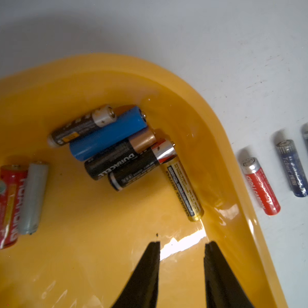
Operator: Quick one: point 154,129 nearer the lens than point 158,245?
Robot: no
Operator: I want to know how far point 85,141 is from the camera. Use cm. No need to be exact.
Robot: 12
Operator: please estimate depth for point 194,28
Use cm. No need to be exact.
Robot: 12
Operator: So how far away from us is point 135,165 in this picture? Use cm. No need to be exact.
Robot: 12
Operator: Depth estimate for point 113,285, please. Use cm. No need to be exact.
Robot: 14
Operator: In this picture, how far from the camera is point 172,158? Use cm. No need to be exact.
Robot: 12
